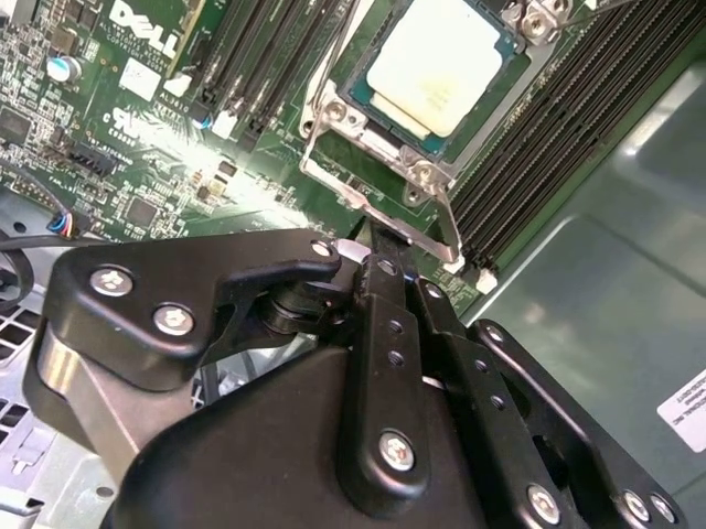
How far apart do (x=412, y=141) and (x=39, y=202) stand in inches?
6.72

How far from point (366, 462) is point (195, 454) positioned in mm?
23

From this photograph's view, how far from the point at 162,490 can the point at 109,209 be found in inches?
7.15

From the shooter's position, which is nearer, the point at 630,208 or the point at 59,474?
the point at 59,474

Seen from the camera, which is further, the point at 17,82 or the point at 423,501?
the point at 17,82

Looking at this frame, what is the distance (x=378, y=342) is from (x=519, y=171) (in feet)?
0.479

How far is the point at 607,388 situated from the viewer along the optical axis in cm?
14.9

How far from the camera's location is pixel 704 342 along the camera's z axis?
130 mm

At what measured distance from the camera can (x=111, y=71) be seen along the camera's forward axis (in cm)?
17.4

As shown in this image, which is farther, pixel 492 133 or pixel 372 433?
pixel 492 133

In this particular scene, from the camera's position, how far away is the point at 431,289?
13.6 centimetres

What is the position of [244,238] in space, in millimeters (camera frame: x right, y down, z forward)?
(-25, -5, 103)

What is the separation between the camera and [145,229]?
0.677ft

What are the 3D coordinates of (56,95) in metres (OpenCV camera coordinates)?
(-0.121, -0.068, 0.177)

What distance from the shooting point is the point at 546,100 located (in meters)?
0.187

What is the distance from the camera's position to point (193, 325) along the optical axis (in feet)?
0.237

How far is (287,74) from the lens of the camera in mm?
177
